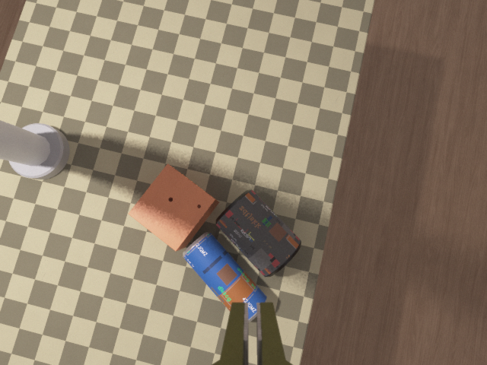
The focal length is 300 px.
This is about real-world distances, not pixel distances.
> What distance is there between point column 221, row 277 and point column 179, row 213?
10.5 cm
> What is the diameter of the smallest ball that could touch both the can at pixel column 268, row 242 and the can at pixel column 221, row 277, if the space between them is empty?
1.6 cm
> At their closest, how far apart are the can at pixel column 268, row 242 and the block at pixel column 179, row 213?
1.6 cm
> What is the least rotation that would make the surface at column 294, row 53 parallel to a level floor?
0°
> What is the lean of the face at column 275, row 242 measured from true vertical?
78°
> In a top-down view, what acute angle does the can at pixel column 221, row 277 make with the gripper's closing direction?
48°
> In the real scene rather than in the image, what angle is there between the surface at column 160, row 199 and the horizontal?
0°
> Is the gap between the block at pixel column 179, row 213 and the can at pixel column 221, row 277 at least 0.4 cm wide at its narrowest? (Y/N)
Y
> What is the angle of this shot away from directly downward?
7°
